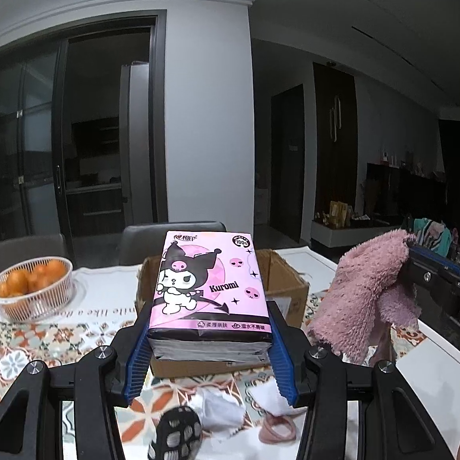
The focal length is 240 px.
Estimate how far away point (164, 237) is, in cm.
79.0
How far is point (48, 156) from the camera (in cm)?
131.1
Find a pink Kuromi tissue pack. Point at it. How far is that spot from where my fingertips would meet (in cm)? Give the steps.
Where the fingertips would meet: at (209, 308), depth ≈ 13.1 cm
Pink Kuromi tissue pack: at (208, 288), depth ≈ 10.7 cm
Forward = object depth − fingertip depth = 10.7 − 13.1 = -2.4 cm
Right of the fingertips ≈ 0.0 cm
Down from the fingertips ≈ -1.5 cm
Straight-line distance = √(forward² + right² + down²) = √((-2.4)² + 0.0² + (-1.5)²) = 2.8 cm
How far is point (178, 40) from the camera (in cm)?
114.1
